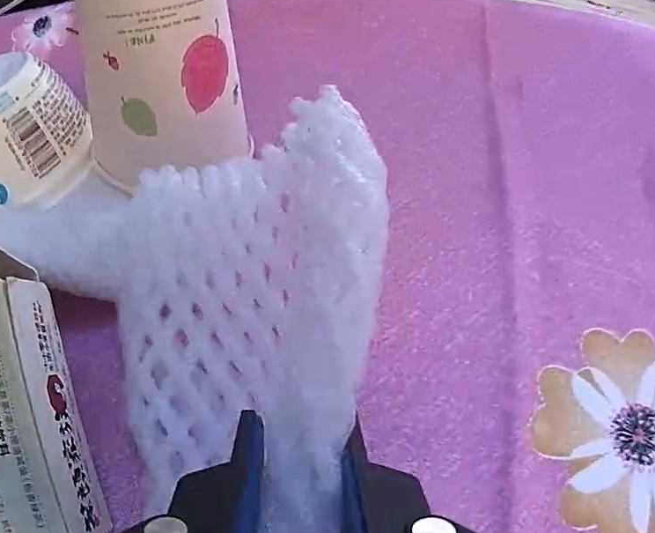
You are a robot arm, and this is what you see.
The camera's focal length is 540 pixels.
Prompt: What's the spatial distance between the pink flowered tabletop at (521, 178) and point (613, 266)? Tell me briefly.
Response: About 5 centimetres.

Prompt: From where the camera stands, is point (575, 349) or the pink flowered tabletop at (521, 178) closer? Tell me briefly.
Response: Looks like point (575, 349).

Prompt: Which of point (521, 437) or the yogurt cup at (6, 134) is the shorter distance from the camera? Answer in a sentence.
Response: Point (521, 437) is nearer the lens.

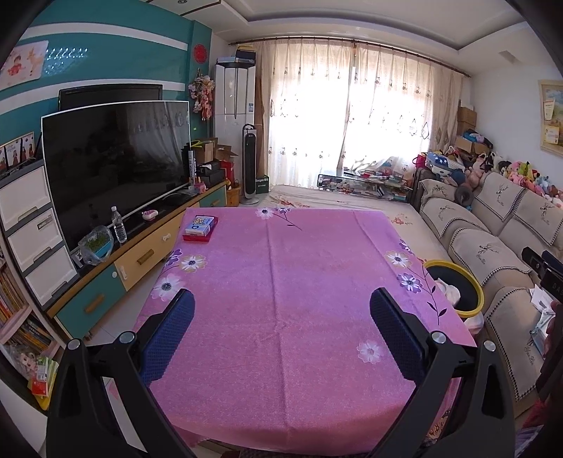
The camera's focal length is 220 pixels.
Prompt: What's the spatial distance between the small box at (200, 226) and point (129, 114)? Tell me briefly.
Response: About 138 centimetres.

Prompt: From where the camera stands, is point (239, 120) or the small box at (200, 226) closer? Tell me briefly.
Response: Looks like the small box at (200, 226).

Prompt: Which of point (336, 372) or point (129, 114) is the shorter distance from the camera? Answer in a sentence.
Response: Point (336, 372) is nearer the lens.

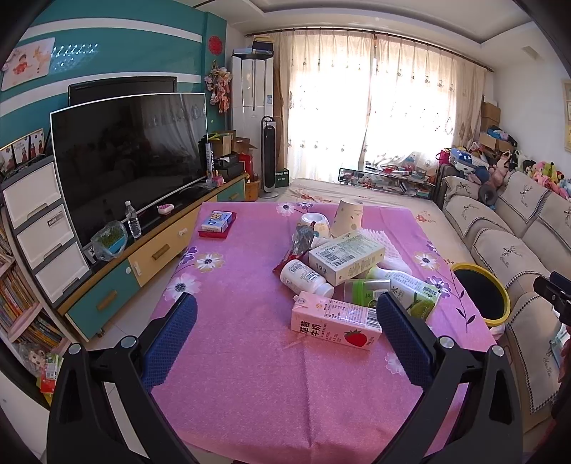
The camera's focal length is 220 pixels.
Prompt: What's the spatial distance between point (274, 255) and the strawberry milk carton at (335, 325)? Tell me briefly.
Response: About 23 centimetres.

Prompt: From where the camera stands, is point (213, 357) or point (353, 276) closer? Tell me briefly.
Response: Looks like point (213, 357).

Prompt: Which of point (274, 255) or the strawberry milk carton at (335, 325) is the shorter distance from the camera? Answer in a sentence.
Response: The strawberry milk carton at (335, 325) is nearer the lens.

